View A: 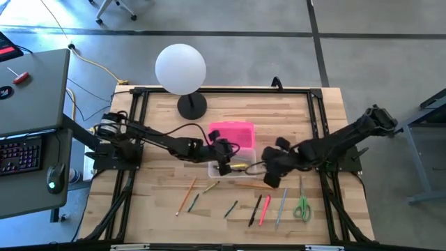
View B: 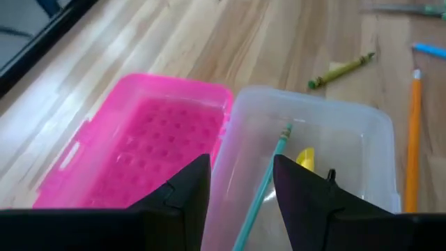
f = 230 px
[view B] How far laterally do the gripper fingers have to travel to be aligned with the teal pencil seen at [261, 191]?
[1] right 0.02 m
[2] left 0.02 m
1
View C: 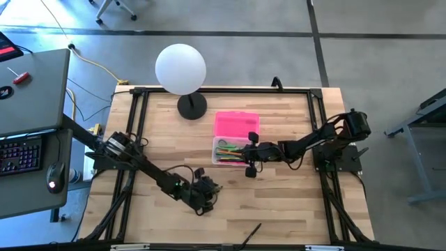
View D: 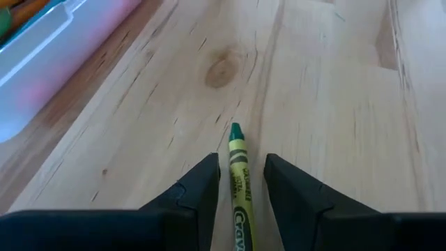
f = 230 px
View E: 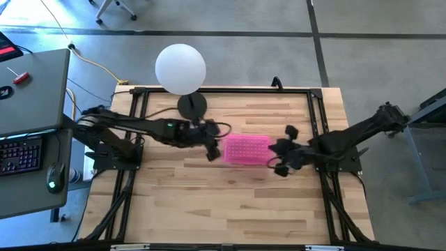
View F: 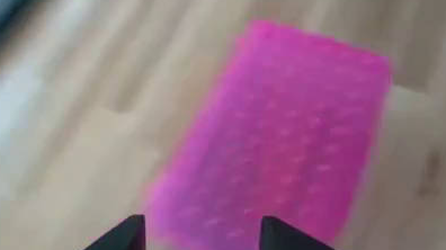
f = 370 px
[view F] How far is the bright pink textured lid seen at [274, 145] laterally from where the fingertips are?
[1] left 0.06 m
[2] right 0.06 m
2
